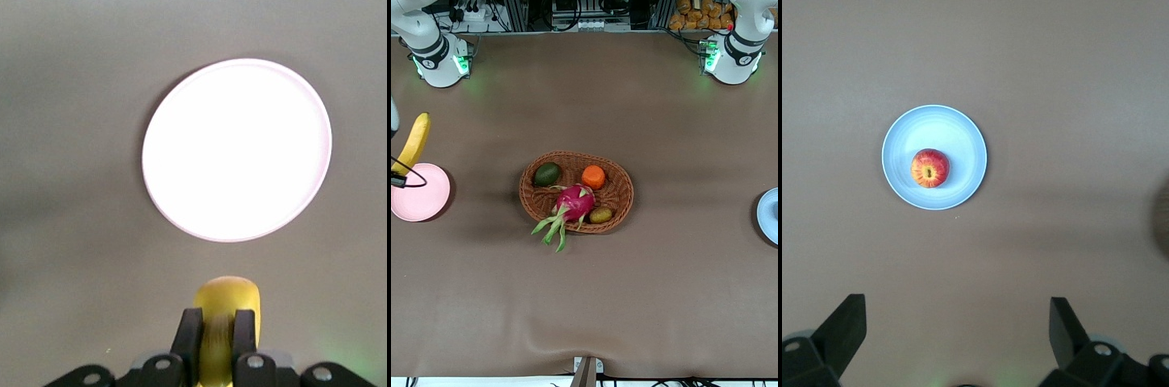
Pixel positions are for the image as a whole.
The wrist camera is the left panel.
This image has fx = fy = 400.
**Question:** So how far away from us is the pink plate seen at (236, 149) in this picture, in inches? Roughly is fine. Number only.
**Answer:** 16

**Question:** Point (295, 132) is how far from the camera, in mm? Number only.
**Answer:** 408

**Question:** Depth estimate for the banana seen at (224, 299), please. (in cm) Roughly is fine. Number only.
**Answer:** 16

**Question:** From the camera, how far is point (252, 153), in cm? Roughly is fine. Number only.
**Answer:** 42

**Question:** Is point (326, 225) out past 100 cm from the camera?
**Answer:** no

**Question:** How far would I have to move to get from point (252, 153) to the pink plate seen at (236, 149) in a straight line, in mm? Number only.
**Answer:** 18

